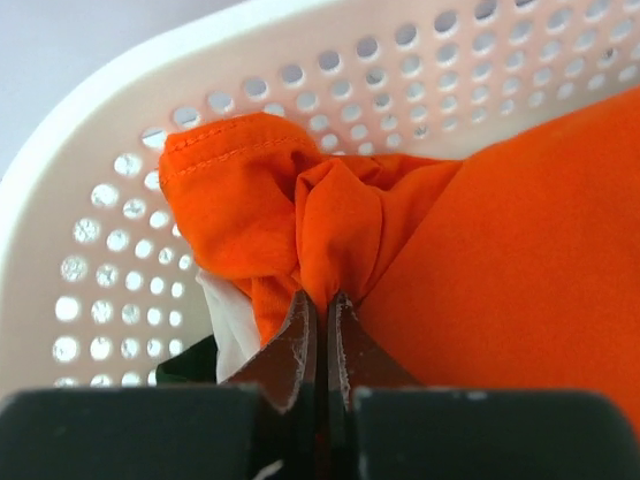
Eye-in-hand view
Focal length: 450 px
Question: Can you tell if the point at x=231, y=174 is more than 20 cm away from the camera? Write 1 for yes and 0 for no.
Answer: 0

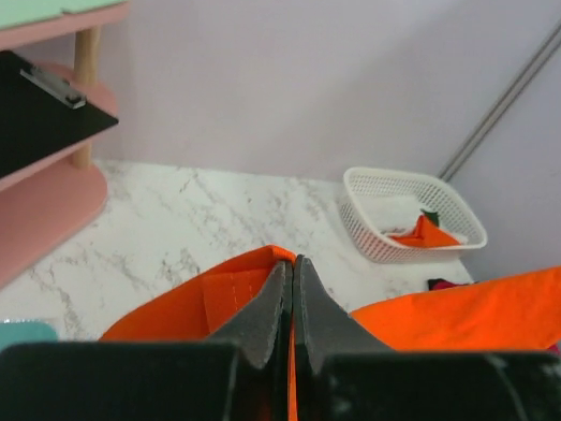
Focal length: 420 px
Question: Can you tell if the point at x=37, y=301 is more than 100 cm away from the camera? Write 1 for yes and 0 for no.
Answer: 0

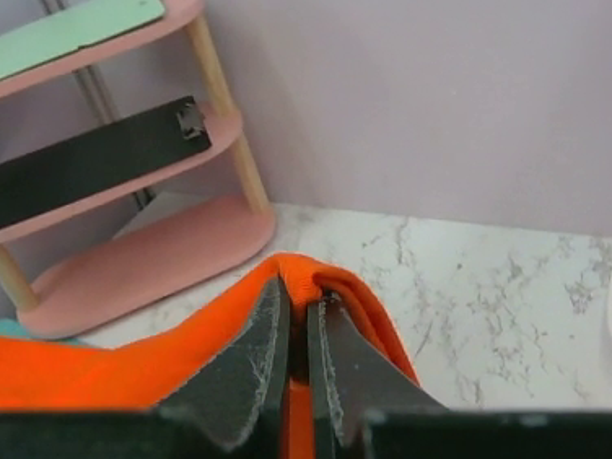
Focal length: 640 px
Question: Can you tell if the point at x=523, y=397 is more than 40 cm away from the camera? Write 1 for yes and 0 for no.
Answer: 1

